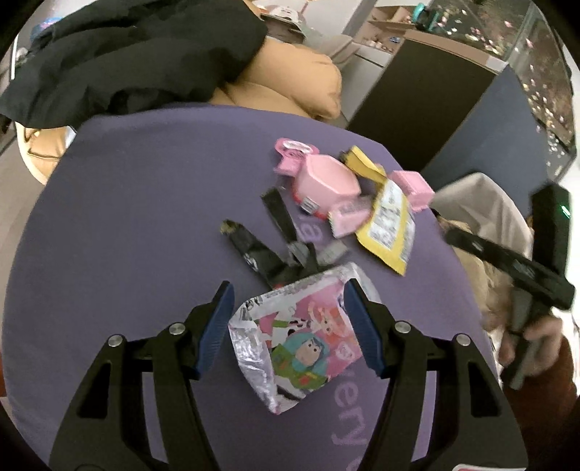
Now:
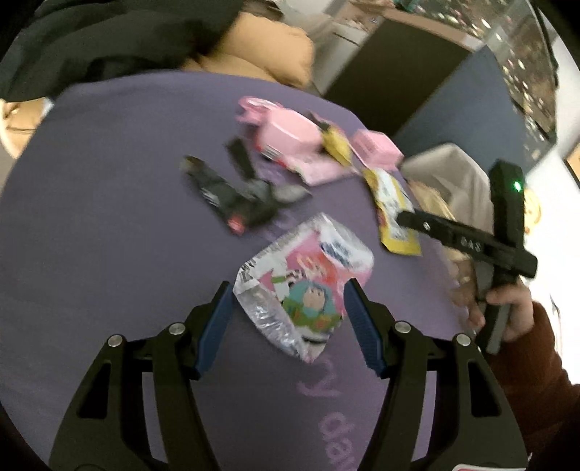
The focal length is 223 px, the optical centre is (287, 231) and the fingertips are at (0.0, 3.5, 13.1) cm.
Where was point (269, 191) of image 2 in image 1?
[311, 256]
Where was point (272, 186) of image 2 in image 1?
[314, 249]
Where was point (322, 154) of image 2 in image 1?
[358, 202]
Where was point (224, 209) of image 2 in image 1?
[267, 276]
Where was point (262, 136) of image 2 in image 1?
[299, 186]
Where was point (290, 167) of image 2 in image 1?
[328, 219]
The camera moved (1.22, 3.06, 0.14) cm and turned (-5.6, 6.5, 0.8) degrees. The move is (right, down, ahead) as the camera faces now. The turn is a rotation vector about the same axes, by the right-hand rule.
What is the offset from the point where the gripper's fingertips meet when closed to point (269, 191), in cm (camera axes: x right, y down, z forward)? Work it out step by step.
Same point in image 1: (311, 256)
Lens distortion: small
Corrected for the turn = (311, 256) rotated by (5.6, -6.5, -0.8) degrees = (286, 234)
Disparity in y = 234 - 191 = 43 px
Pixels from centre = 234 - 231 = 3 px
Depth = (focal length · move down - pixels from centre · move ahead) / disparity = (223 · 3.06 - 3 · 0.14) / 43 = (682.38 - 0.42) / 43 = 681.96 / 43 = 15.9 cm
Right of the camera = (x - centre x) · depth / focal length = (269 - 287) · 15.9 / 223 = -1.3 cm
Down from the camera = (y - centre y) · depth / focal length = (191 - 231) · 15.9 / 223 = -2.9 cm
From the fingertips = (right, down, depth) - fingertips = (-1.3, -2.9, 15.9) - (0.0, 3.5, 13.1) = (-1.3, -6.4, 2.8) cm
Between the fingers? no
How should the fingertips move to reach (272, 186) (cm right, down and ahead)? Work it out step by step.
Same point in image 1: (314, 249)
Lens distortion: small
Corrected for the turn = (314, 249) rotated by (5.6, -6.5, -0.8) degrees = (289, 227)
Disparity in y = 227 - 186 = 41 px
Pixels from centre = 227 - 231 = -4 px
Depth = (focal length · move down - pixels from centre · move ahead) / disparity = (223 · 3.06 - (-4) · 0.14) / 41 = (682.38 - (-0.56)) / 41 = 682.94 / 41 = 16.7 cm
Right of the camera = (x - centre x) · depth / focal length = (272 - 287) · 16.7 / 223 = -1.1 cm
Down from the camera = (y - centre y) · depth / focal length = (186 - 231) · 16.7 / 223 = -3.4 cm
From the fingertips = (right, down, depth) - fingertips = (-1.1, -3.4, 16.7) - (0.0, 3.5, 13.1) = (-1.1, -6.9, 3.6) cm
Between the fingers? no
